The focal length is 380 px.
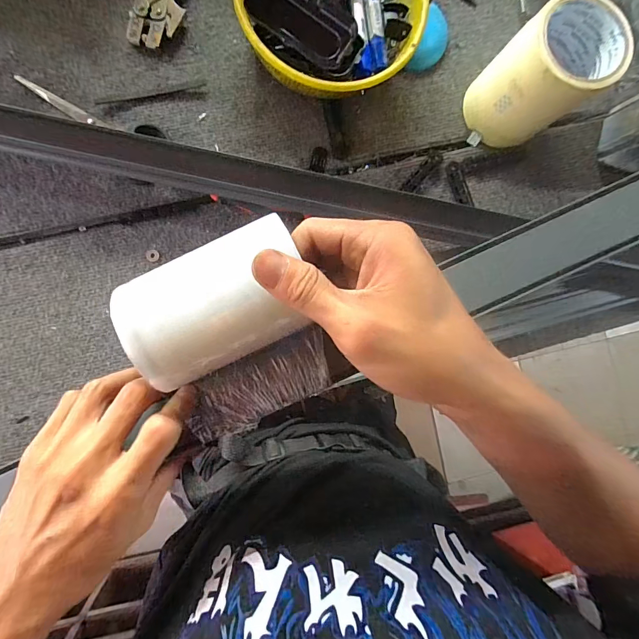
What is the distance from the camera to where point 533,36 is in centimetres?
35.0

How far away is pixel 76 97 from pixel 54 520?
40.5 centimetres

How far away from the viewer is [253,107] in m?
0.413

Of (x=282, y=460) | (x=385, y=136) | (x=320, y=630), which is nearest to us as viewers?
(x=320, y=630)

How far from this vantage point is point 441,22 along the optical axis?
430mm

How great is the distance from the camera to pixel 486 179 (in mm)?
463

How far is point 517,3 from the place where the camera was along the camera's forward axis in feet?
1.519

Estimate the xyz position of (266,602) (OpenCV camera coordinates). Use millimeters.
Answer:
(-34, 170, 239)

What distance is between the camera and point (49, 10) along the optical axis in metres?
0.367

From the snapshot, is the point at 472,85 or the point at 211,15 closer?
the point at 211,15

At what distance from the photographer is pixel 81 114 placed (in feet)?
1.230

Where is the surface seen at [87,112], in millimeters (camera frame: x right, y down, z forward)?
(-249, -222, 377)

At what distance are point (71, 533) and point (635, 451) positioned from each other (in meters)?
1.987

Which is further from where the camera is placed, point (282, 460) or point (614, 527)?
point (282, 460)

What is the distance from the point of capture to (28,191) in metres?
0.370

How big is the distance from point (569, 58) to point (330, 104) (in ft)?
0.784

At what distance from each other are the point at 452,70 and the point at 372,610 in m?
0.526

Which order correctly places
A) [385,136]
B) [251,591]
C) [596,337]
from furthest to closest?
[596,337], [385,136], [251,591]

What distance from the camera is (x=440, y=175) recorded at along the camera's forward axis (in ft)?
1.483

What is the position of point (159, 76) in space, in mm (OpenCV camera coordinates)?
(-177, -267, 393)

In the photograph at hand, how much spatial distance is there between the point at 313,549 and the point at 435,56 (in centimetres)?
51.4

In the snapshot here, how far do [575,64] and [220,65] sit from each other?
36.6 cm
